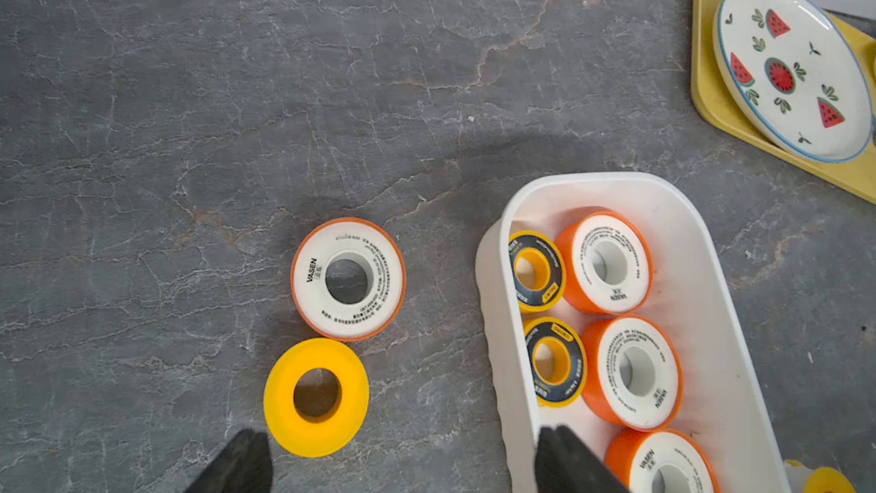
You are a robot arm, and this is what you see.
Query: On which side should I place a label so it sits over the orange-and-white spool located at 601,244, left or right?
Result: Right
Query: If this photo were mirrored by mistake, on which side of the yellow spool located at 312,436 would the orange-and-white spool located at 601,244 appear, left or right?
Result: Left
